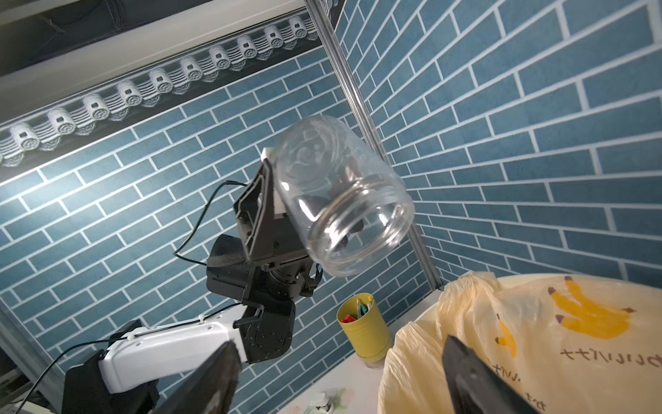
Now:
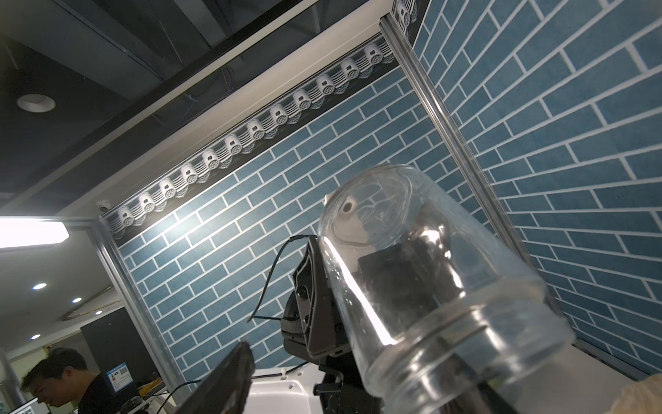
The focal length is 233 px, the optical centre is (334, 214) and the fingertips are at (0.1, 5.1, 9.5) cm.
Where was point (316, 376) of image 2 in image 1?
[235, 315]
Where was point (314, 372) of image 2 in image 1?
[234, 313]
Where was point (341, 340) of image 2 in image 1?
[276, 252]
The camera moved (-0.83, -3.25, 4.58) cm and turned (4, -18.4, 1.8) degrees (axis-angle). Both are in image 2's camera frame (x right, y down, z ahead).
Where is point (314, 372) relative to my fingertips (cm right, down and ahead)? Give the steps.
Match in image 1: (234, 313)
Lens distortion: small
Corrected for the turn = (234, 313) rotated by (-4, 18.4, -1.8) degrees = (316, 326)
Shift in y = 326 - 372 = -46 px
Pixels from centre = 326 - 214 = 112 px
Depth = (focal length * move down - pixels from centre * move ahead) / shift = (233 * (-3.25) - 112 * 4.58) / (-46) = (-757.25 - 512.96) / (-46) = -1270.21 / (-46) = 27.6 cm
Right of the camera: about -2.4 cm
Down from the camera: about 17.5 cm
Offset = (right, down, depth) - fingertips = (-2.4, 17.5, 27.6) - (0.1, 5.1, 9.5) = (-2.5, 12.4, 18.1) cm
Between the fingers? no
